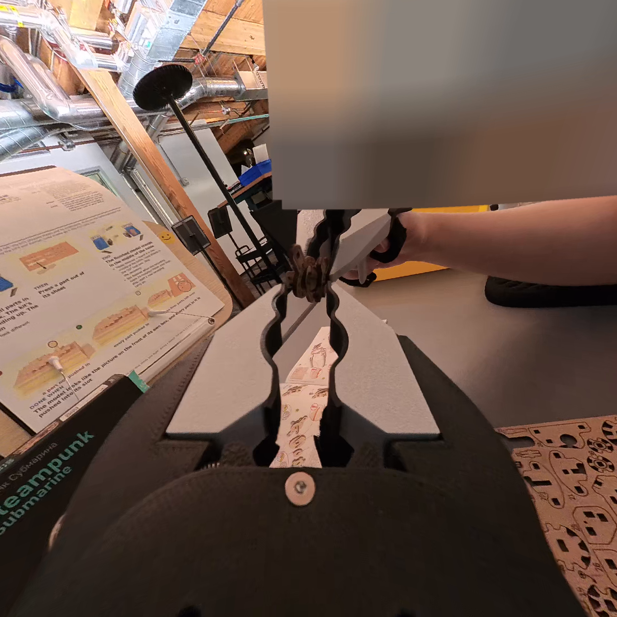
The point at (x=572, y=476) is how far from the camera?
183 mm.
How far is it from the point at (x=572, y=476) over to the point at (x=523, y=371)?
104 mm.
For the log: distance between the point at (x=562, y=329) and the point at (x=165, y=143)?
6059 mm.
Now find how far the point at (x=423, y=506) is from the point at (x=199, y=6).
3480 mm.
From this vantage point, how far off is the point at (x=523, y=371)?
266 mm.
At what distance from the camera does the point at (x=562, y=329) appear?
285 mm.
